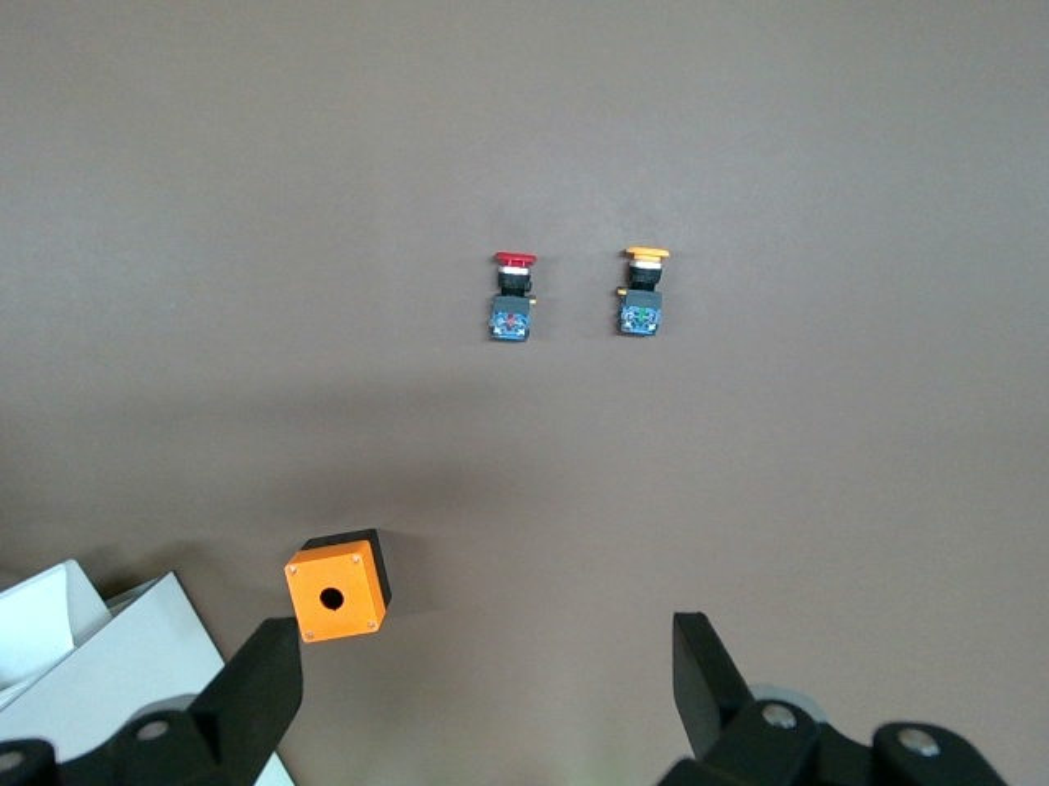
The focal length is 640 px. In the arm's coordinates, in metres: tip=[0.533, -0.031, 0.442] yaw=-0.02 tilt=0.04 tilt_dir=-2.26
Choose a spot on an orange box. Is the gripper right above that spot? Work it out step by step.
Orange box: pixel (336, 573)
Spot straight below the gripper: (522, 391)
Offset right in the picture ≈ -0.168 m
Offset up in the picture ≈ -0.156 m
Picture right, in the arm's axes = (cos(yaw), sin(yaw)) = (cos(-0.02), sin(-0.02)) = (1.000, -0.020)
Picture up, in the arm's axes = (-sin(yaw), cos(yaw)) = (0.020, 1.000)
Move = offset right · picture right + offset up · picture up = -0.168 · (1.000, -0.020) + (-0.156) · (0.020, 1.000) = (-0.171, -0.153) m
New position = tip + move = (0.533, -0.031) + (-0.171, -0.153) = (0.362, -0.184) m
Length of the move = √((-0.171)² + (-0.153)²) = 0.229 m
Lined up (within 0.02 m)? 0.229 ≥ 0.02, so no
